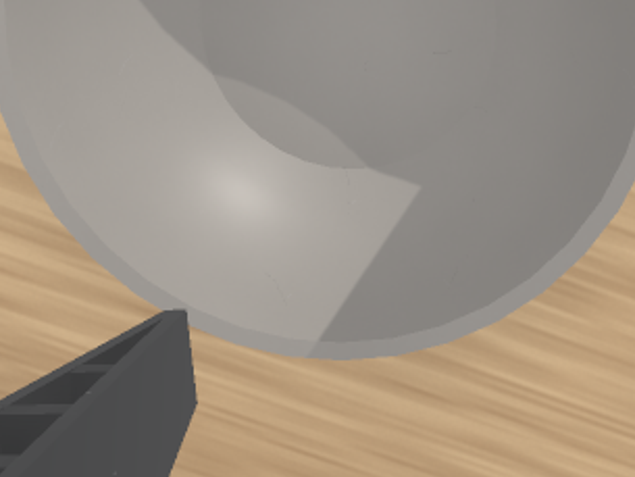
Please report the distance between the lens and the bowl at <327, 17>. Use inches. Reply in plain English. Answer: Maybe 6.0 inches.
Please report the distance between the lens and point <442, 96>. Use inches. Reply in plain English. Answer: Maybe 6.1 inches.
Please report the distance between the lens and point <265, 438>. Use inches. Reply in plain English. Answer: Maybe 7.3 inches.
Please report the distance between the lens and point <319, 13>. Use inches. Reply in plain English. Answer: Maybe 6.0 inches.
Please report the distance between the lens and point <583, 32>. Use inches. Reply in plain English. Answer: Maybe 5.4 inches.
Please report the distance between the lens and point <573, 361>. Use inches. Reply in plain English. Answer: Maybe 6.8 inches.
What's the spatial distance between point <319, 13> and point <442, 96> (inches)? Reply in plain English. Answer: They're about 1.0 inches apart.
